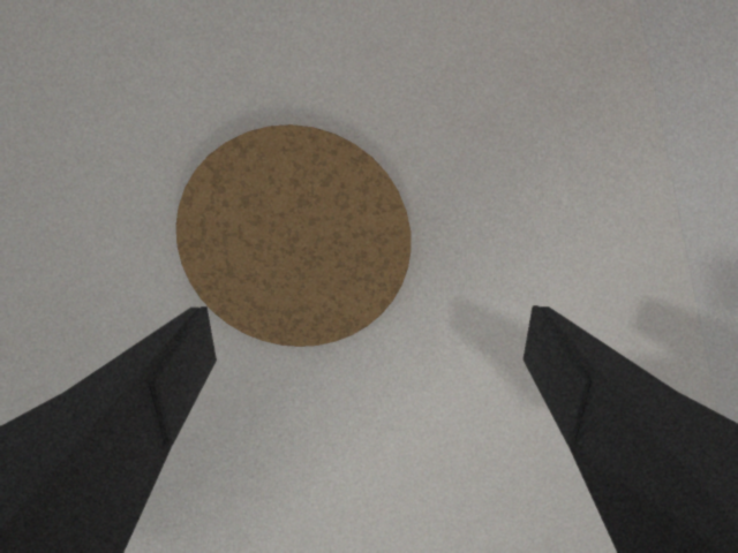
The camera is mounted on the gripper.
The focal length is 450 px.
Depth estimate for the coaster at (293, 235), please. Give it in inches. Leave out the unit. 7.5
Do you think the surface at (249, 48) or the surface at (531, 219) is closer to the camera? surface at (249, 48)
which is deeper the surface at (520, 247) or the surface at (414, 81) surface at (520, 247)
